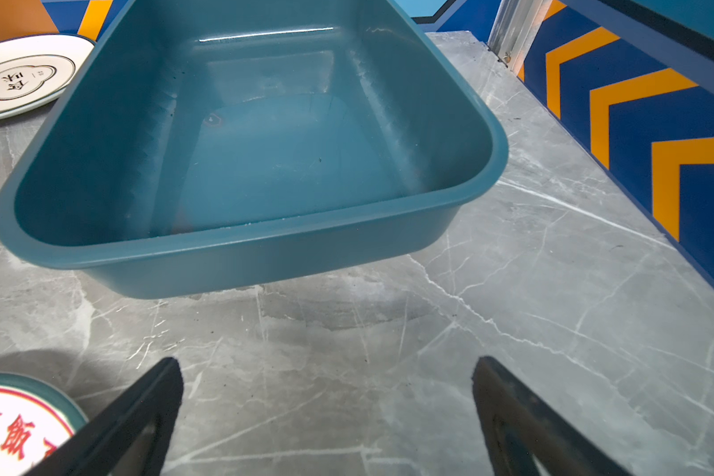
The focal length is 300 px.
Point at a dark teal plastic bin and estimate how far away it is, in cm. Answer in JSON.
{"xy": [266, 138], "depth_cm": 26.4}
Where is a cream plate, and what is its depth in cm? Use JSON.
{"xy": [12, 75], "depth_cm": 34.0}
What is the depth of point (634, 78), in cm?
27.7
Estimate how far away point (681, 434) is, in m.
0.14
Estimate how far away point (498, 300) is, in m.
0.18
